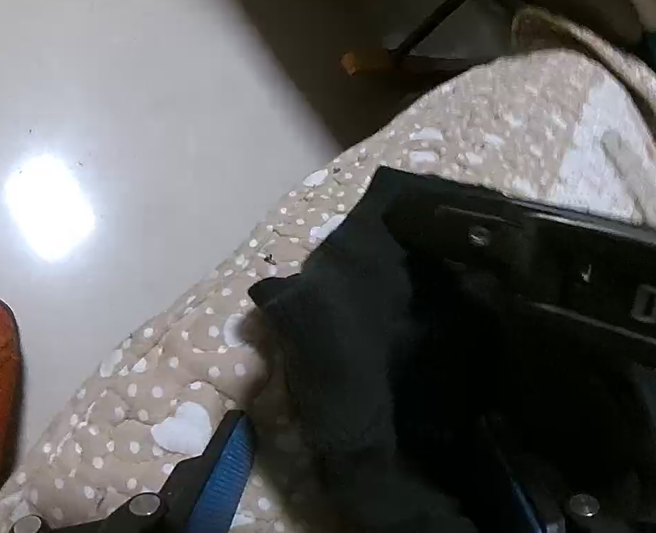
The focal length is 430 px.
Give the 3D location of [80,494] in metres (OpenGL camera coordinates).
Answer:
(-0.074, -0.064, -0.098)

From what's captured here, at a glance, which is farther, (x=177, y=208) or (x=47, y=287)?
(x=177, y=208)

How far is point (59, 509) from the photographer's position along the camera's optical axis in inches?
3.67

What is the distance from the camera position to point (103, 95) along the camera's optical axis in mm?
424

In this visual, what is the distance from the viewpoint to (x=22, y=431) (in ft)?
1.024

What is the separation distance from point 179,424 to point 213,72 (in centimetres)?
50.6

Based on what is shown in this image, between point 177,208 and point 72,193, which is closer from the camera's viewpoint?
point 72,193

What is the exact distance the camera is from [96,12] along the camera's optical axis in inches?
16.92

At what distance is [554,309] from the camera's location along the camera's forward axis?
0.068 meters

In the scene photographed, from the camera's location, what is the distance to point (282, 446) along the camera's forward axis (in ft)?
0.374

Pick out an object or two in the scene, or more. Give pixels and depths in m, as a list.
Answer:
- black pants (366, 394): 0.105 m

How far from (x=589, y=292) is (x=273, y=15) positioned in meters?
0.663

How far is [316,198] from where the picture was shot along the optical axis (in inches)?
7.23

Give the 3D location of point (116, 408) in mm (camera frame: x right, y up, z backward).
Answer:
(-66, -42, -116)

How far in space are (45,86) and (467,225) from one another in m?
0.505

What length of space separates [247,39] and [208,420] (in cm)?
57.1

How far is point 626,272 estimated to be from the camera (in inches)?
2.25

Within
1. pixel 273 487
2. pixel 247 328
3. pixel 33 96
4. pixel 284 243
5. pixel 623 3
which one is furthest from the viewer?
pixel 33 96
